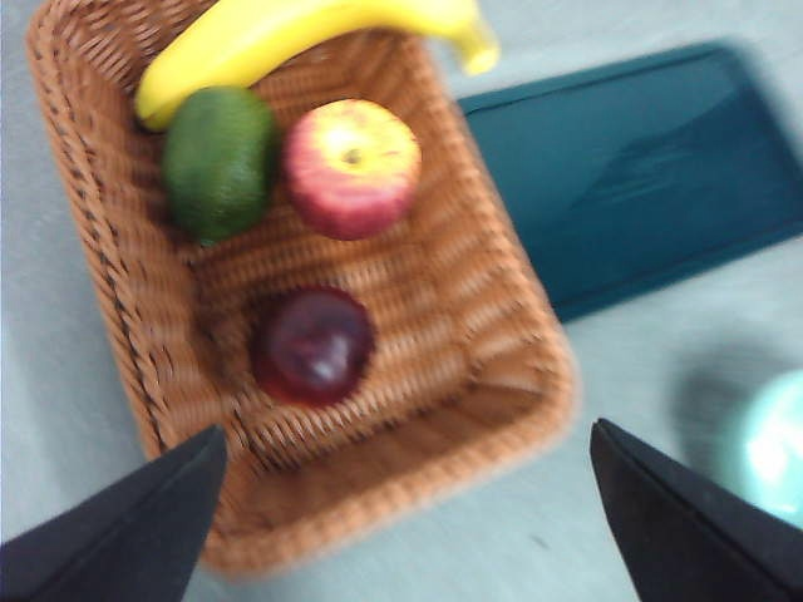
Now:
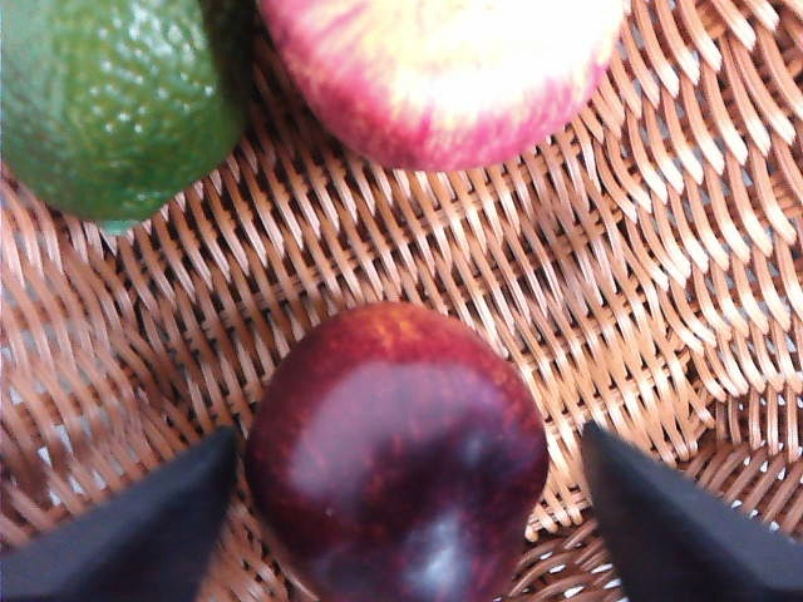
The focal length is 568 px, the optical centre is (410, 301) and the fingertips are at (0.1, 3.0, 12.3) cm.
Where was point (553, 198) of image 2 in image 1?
[403, 267]
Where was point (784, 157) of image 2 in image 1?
[491, 245]
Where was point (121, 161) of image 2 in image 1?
[222, 214]
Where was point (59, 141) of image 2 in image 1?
[202, 203]
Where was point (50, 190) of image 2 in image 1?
[189, 223]
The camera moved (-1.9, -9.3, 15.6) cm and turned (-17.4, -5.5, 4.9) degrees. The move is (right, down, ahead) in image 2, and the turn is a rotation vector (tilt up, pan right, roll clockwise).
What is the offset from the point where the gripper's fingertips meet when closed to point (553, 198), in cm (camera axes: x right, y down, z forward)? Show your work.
Match in image 1: (403, 267)
Lens distortion: small
Without the rotation = (403, 267) rotated by (17.4, 5.5, -4.9) degrees = (449, 83)
Parallax in y = 83 - 198 = -115 px
Pixels from centre = 83 - 301 = -218 px
Depth = (focal length · move down - pixels from centre · move ahead) / parallax = (568 · (-9.3) - (-218) · 15.6) / (-115) = (-5282.4 - (-3400.8)) / (-115) = -1881.6 / (-115) = 16.4 cm
Right of the camera = (x - centre x) · depth / focal length = (553 - 410) · 16.4 / 568 = 4.1 cm
Down from the camera = (y - centre y) · depth / focal length = (198 - 301) · 16.4 / 568 = -3.0 cm
Offset = (right, down, depth) - fingertips = (4.1, -3.0, 16.4) - (0.1, 3.0, 12.3) = (4.0, -6.0, 4.1) cm
Between the fingers? no
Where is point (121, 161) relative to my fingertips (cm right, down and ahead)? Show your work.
Match in image 1: (222, 214)
Lens distortion: small
Without the rotation = (222, 214) rotated by (17.4, 5.5, -4.9) degrees = (252, 44)
Parallax in x = 252 - 121 = 131 px
Pixels from centre = 252 - 410 = -158 px
Depth = (focal length · move right - pixels from centre · move ahead) / parallax = (568 · (-1.9) - (-158) · 15.6) / 131 = (-1079.2 - (-2464.8)) / 131 = 1385.6 / 131 = 10.6 cm
Right of the camera = (x - centre x) · depth / focal length = (121 - 410) · 10.6 / 568 = -5.4 cm
Down from the camera = (y - centre y) · depth / focal length = (161 - 301) · 10.6 / 568 = -2.6 cm
Offset = (right, down, depth) - fingertips = (-5.4, -2.6, 10.6) - (0.1, 3.0, 12.3) = (-5.5, -5.6, -1.7) cm
Between the fingers? no
